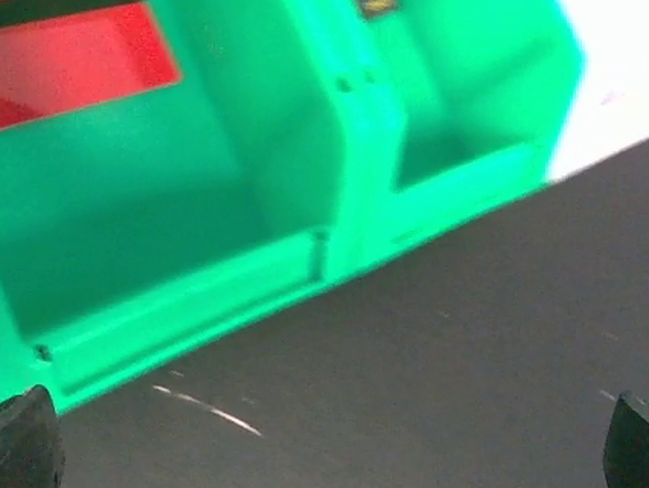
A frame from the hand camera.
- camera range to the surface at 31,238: 20.2 cm
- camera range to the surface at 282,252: 19.3 cm
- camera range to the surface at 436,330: 26.9 cm
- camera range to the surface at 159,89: 23.4 cm
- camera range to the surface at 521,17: 25.1 cm
